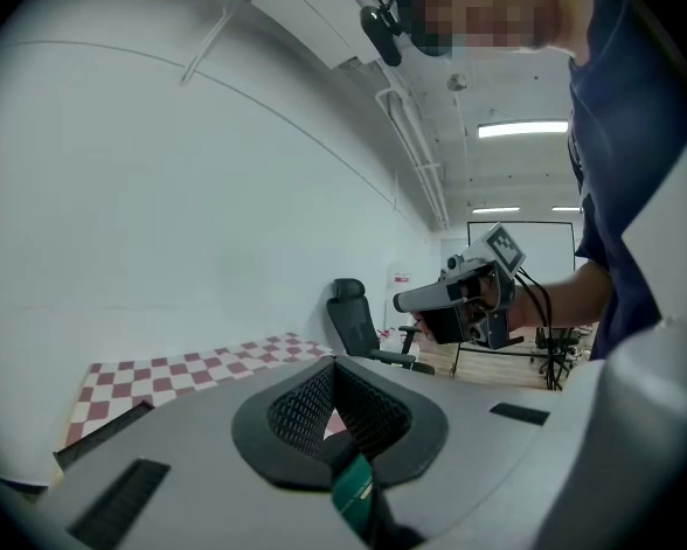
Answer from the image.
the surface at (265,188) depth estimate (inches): 33
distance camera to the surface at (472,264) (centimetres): 20
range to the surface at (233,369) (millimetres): 543
